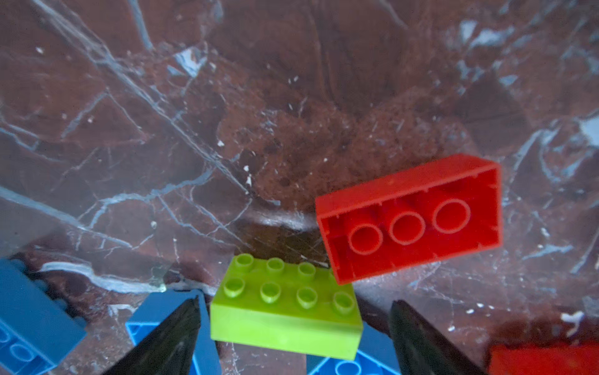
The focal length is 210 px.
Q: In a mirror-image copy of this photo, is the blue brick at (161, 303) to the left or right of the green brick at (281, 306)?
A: Right.
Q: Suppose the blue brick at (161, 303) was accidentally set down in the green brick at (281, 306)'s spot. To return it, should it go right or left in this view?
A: Left.
